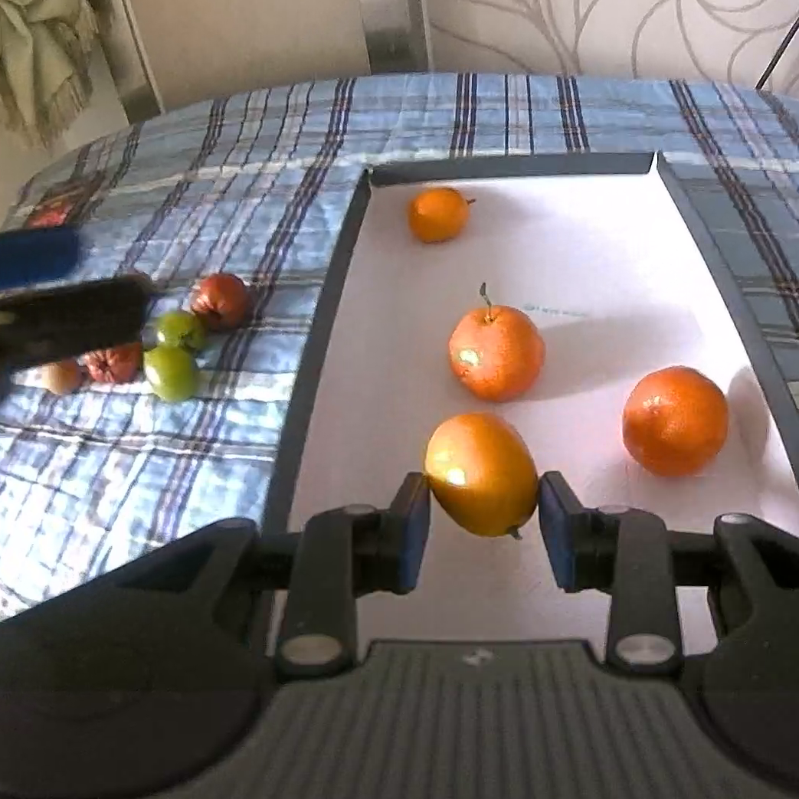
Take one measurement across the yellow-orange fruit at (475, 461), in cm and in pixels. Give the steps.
Real span ≈ 3.2 cm
Edges: (453, 417), (510, 531)
Apparent span = √((510 - 453)² + (531 - 417)²) = 127 px
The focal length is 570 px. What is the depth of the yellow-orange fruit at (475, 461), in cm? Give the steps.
Depth = focal length × real span / apparent span = 570 × 3.2 / 127 = 14.4 cm
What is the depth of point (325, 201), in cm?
37.7
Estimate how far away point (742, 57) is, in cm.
55.4
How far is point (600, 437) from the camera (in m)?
0.22
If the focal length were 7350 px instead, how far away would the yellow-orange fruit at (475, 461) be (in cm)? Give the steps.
Depth = focal length × real span / apparent span = 7350 × 3.2 / 127 = 185.2 cm
